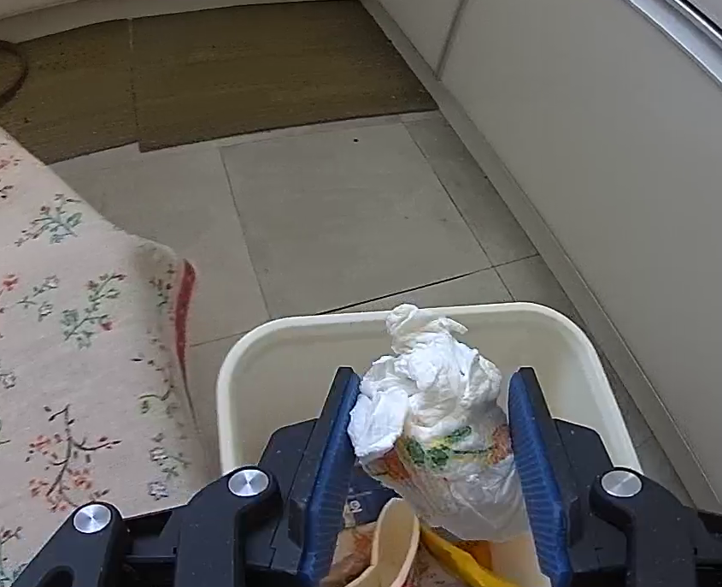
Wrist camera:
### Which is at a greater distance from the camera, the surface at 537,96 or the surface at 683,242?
the surface at 537,96

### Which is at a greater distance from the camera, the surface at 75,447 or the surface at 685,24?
the surface at 685,24

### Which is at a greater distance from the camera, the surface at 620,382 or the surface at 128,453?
the surface at 620,382

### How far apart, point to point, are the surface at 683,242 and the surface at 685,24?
20.5 cm

